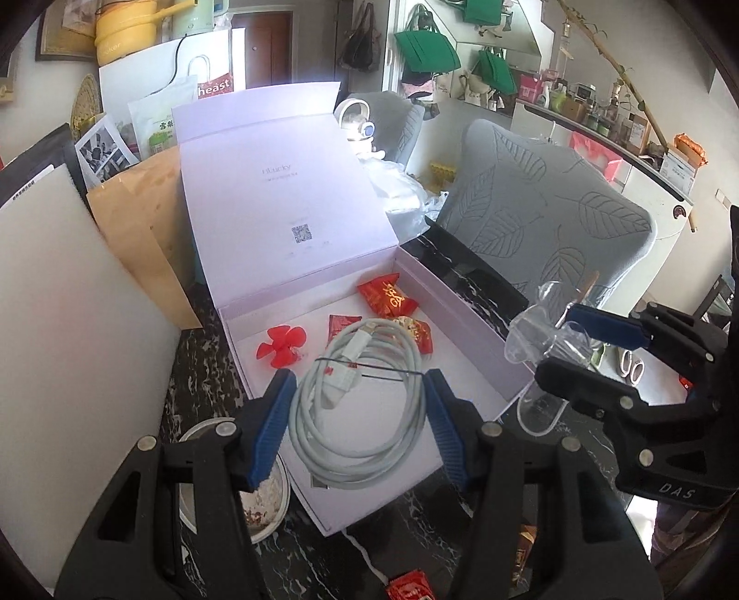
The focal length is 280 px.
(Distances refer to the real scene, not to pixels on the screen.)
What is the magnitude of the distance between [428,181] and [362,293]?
2.207m

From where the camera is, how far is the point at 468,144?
501mm

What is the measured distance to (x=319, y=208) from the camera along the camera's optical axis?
1.019 feet

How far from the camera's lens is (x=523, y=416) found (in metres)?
0.246

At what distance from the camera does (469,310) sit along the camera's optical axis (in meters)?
0.274

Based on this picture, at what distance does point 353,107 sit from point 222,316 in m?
0.457

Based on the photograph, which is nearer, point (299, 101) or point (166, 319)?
point (166, 319)

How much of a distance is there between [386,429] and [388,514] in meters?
0.081

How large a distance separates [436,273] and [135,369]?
395 mm

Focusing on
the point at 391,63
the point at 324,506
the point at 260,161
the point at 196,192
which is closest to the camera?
the point at 324,506

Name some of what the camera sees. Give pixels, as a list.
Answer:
- cable [358, 406]

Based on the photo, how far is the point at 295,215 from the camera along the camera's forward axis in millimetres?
299

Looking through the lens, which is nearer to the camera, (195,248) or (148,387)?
(148,387)

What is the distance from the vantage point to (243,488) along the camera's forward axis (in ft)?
0.194

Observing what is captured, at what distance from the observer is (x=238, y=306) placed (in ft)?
0.867

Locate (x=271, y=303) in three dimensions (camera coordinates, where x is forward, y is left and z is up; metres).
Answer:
(0.287, 0.092, -0.007)

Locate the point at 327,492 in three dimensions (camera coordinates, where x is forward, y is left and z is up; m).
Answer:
(0.195, 0.027, -0.164)

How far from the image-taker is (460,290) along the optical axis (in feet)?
1.239
